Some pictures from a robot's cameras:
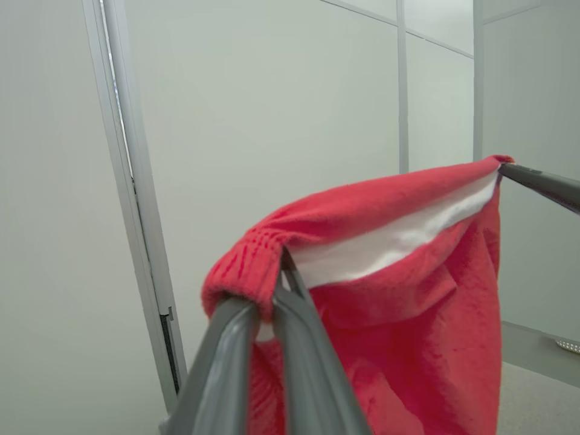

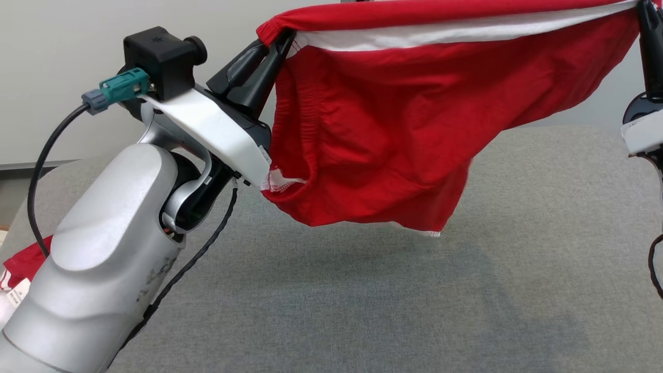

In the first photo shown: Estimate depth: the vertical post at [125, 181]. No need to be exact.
About 567 millimeters from the camera.
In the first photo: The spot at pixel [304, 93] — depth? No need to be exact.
It's roughly 885 millimeters from the lens.
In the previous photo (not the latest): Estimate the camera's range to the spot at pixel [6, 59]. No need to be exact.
Maybe 433 millimeters.
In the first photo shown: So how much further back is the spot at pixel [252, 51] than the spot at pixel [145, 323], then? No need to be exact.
145 millimeters farther.
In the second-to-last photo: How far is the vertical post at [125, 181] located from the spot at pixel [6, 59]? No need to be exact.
Approximately 257 millimeters.
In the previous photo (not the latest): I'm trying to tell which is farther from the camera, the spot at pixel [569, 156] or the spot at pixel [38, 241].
The spot at pixel [569, 156], by depth.
